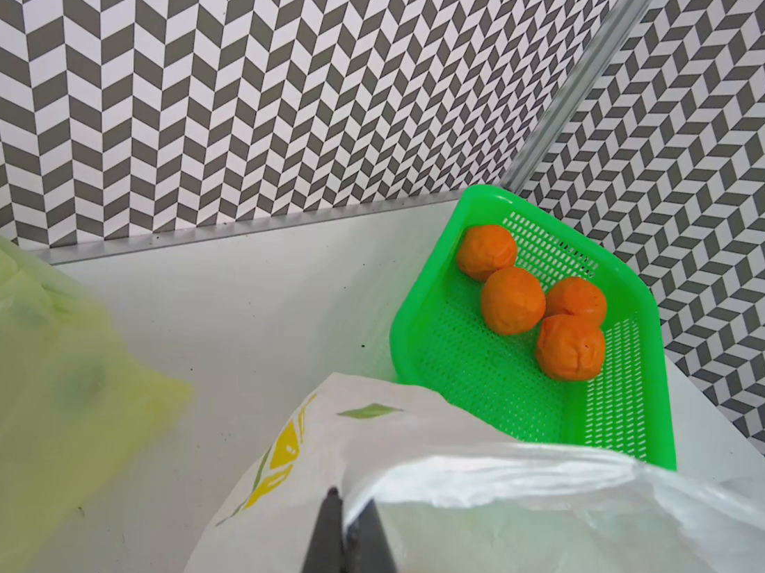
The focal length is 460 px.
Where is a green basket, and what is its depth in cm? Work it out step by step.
Position in the image: (610, 412)
Edges: (422, 271), (667, 391)
Size in the image = sqrt((667 - 422)**2 + (391 - 271)**2) = 273 px
True size ~ 26.2 cm
Depth = focal length * true size / size in the image = 460 * 26.2 / 273 = 44.1 cm
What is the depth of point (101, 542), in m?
0.316
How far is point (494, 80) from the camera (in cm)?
63.5
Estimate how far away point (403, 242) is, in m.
0.650
